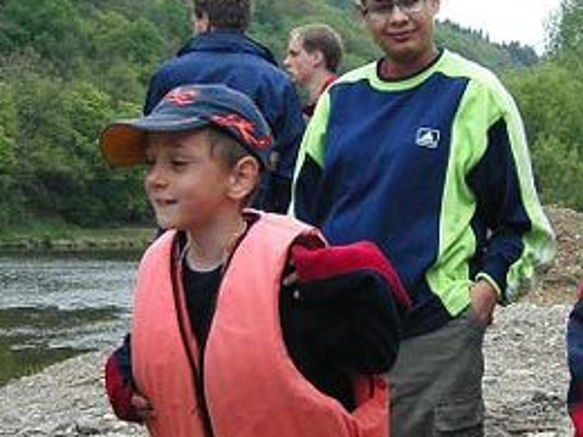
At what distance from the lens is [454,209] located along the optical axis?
13.9 ft

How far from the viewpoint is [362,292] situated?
3360 millimetres

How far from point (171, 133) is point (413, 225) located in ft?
3.29

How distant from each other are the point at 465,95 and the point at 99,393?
9149 millimetres

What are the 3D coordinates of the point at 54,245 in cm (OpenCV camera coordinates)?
(-1264, 146, 7388)

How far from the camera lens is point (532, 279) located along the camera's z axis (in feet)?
14.3

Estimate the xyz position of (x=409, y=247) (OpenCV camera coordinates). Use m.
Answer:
(0.37, 0.09, 4.20)

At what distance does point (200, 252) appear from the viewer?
356 centimetres

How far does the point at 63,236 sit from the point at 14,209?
463cm

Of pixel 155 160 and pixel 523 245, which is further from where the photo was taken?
pixel 523 245

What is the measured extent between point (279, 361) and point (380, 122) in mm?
1277

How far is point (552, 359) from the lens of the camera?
1374cm

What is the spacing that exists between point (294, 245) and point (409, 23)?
1187 millimetres

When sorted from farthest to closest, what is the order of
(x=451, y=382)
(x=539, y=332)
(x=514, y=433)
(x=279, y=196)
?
(x=539, y=332) > (x=514, y=433) > (x=279, y=196) > (x=451, y=382)

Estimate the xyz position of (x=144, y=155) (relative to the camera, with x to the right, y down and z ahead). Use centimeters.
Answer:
(-39, -17, 363)

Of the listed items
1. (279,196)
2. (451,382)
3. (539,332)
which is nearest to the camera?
(451,382)

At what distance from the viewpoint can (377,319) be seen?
3.38 meters

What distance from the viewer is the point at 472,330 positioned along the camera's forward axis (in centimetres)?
419

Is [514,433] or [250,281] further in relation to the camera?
[514,433]

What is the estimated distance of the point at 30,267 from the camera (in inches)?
1929

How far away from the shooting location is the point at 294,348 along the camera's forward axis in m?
3.38

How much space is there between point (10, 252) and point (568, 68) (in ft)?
91.2

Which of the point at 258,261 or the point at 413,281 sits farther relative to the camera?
the point at 413,281
